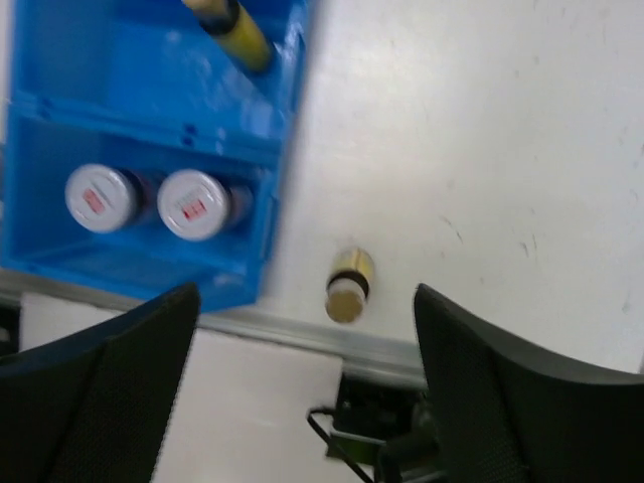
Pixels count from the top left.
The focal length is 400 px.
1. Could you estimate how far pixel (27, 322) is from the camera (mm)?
495
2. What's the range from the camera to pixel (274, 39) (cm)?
40.9
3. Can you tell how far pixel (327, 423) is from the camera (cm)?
46.6
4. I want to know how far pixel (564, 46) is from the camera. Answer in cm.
38.1
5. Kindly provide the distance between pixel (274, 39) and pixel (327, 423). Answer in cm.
43.3
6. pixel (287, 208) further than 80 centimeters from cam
no
